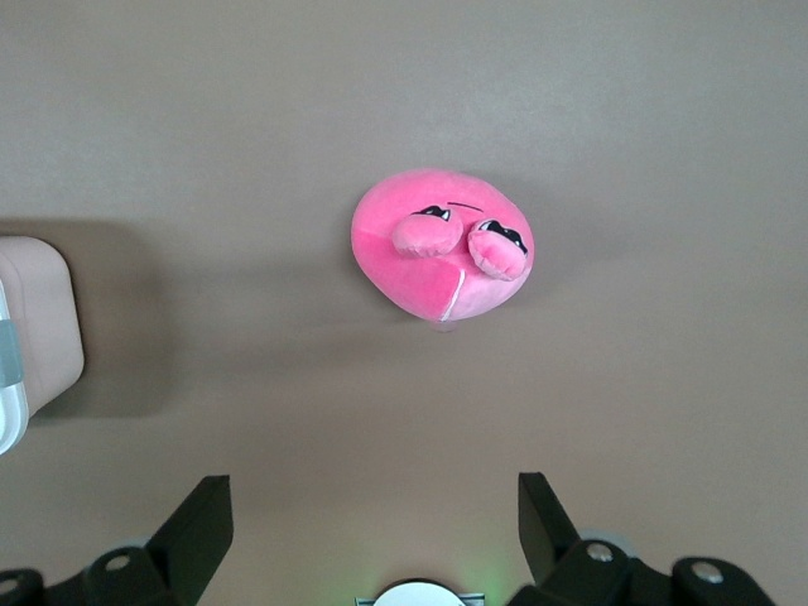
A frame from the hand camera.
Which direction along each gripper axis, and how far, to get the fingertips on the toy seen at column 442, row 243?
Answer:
0.041 meters to the right / 0.082 meters up / 0.231 meters forward
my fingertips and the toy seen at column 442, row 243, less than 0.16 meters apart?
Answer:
nope
